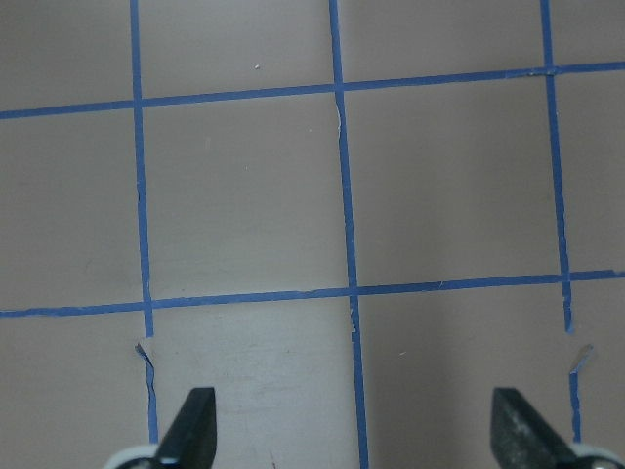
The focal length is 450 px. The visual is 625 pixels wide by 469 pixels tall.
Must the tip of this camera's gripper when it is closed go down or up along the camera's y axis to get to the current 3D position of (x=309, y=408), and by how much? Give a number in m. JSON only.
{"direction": "down", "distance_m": 0.141}

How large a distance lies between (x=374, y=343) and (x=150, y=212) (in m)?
0.303

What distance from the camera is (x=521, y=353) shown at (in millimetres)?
514

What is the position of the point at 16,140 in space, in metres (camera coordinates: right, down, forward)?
(-0.360, -0.116, 0.543)

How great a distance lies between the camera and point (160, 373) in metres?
0.529

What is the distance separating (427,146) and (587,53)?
0.215 metres

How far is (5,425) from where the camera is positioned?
20.95 inches

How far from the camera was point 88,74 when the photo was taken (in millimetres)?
543

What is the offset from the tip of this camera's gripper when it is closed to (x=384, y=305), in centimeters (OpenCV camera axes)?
(6.7, 2.2, 36.1)

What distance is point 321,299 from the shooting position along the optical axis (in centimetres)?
52.4

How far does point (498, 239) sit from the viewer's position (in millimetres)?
520

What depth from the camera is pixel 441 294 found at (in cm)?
52.0

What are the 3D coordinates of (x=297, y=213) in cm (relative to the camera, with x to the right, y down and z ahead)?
(-2.1, -2.7, 52.9)

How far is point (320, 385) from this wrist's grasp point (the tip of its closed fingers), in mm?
379

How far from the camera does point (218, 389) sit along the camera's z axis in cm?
52.6

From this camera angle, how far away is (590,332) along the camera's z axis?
1.682 ft

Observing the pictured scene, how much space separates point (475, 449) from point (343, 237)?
283 mm

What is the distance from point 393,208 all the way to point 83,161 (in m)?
0.371

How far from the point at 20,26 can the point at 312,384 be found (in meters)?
0.556

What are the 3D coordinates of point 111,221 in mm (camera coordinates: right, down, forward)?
(-241, -18, 537)

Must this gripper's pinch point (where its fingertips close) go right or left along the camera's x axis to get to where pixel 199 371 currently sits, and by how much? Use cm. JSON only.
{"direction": "left", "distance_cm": 14.7}

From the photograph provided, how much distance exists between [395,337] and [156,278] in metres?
0.287
